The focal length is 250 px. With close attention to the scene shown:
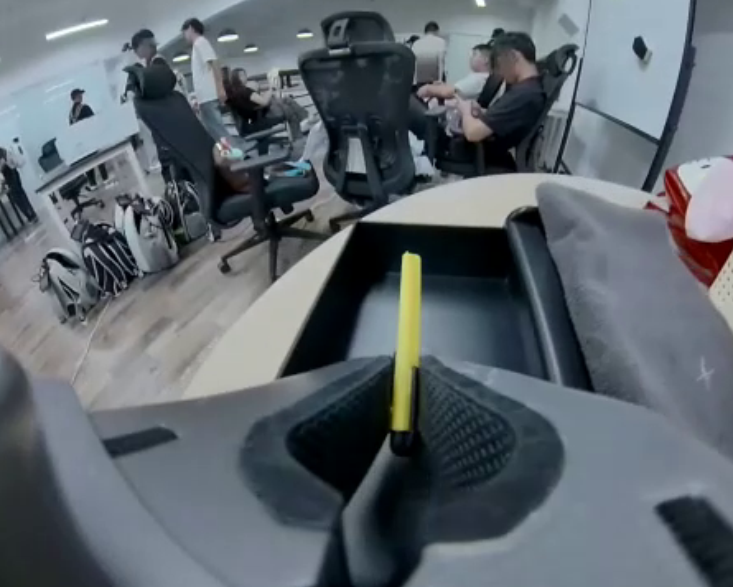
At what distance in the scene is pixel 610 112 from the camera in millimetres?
590

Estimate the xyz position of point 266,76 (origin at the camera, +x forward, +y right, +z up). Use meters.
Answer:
(2.612, -1.566, 2.948)

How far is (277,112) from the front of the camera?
2.486 metres

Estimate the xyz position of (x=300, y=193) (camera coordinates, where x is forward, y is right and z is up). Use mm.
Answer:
(1044, -305, 434)

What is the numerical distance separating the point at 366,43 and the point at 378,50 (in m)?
0.048

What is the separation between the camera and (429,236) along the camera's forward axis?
7.43 inches

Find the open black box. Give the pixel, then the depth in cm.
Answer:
(452, 310), 18.6 cm

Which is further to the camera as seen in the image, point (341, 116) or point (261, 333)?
point (341, 116)

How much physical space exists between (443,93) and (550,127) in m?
1.358

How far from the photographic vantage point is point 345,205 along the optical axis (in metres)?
1.752

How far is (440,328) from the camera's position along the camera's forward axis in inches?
7.02

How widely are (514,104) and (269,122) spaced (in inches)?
113.78

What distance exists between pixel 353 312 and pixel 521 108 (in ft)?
3.854

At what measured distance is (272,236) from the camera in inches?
51.40

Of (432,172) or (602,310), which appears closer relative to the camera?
(602,310)

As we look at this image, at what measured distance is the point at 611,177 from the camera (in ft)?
3.166

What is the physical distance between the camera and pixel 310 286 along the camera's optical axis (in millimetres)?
236

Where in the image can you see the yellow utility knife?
(406, 333)

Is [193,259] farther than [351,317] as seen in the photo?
Yes
